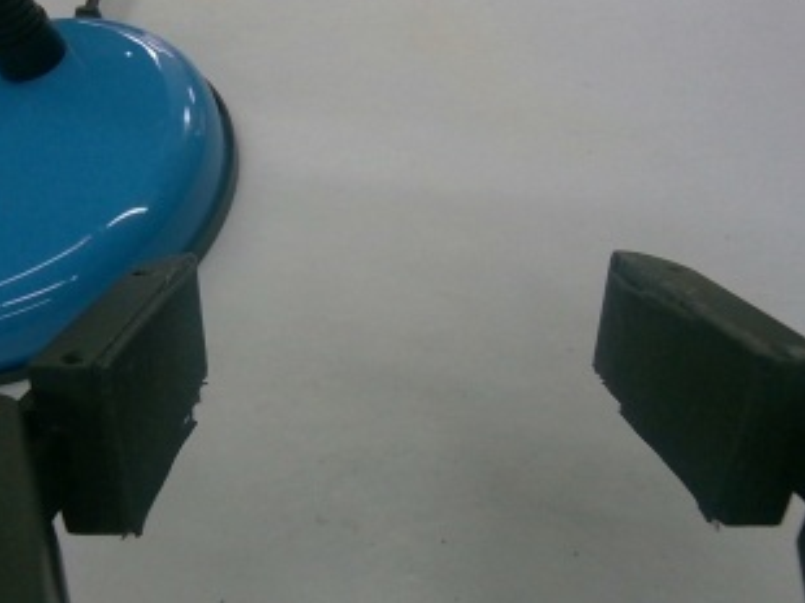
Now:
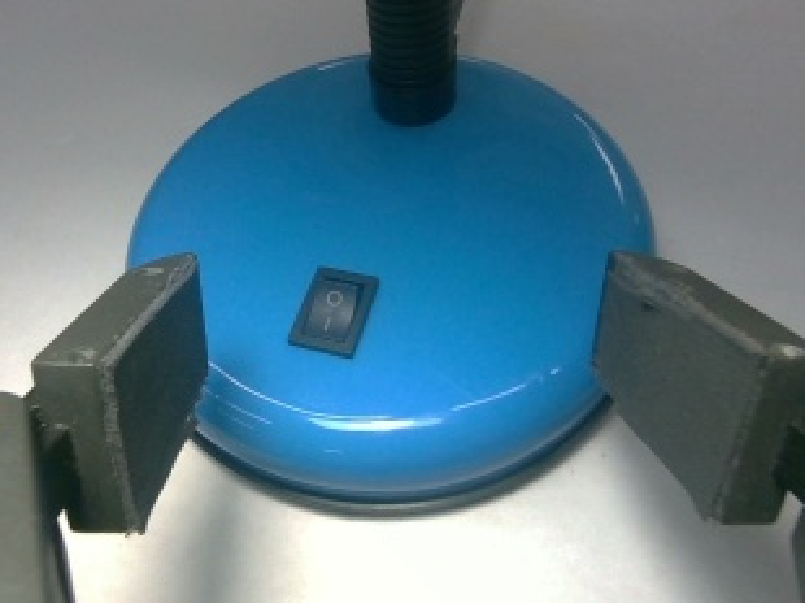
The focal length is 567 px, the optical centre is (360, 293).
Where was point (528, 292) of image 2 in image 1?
[99, 184]
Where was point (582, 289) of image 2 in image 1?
[143, 174]
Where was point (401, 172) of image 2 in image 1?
[11, 115]
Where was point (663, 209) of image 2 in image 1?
[265, 116]
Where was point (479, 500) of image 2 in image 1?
hidden
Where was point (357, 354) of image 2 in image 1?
out of view
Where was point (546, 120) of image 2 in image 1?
[138, 57]
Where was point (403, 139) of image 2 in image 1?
[18, 89]
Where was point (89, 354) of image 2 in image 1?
on the gripper
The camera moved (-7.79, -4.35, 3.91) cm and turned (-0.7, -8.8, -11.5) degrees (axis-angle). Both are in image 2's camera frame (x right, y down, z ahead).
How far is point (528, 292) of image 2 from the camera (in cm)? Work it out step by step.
In image 1: (99, 184)
Lens distortion: small
Corrected for the turn = (99, 184) rotated by (0.7, 8.8, 11.5) degrees = (223, 144)
Parallax in x = 223 - 528 = -305 px
Pixels from centre = 223 - 360 = -137 px
Depth = (focal length * move right - pixels from centre * move ahead) / parallax = (567 * (-7.79) - (-137) * 3.91) / (-305) = (-4416.93 - (-535.67)) / (-305) = -3881.26 / (-305) = 12.7 cm
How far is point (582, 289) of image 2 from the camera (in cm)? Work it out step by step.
In image 1: (143, 174)
Lens distortion: small
Corrected for the turn = (143, 174) rotated by (0.7, 8.8, 11.5) degrees = (264, 141)
Parallax in x = 264 - 582 = -318 px
Pixels from centre = 264 - 360 = -96 px
Depth = (focal length * move right - pixels from centre * move ahead) / parallax = (567 * (-7.79) - (-96) * 3.91) / (-318) = (-4416.93 - (-375.36)) / (-318) = -4041.57 / (-318) = 12.7 cm
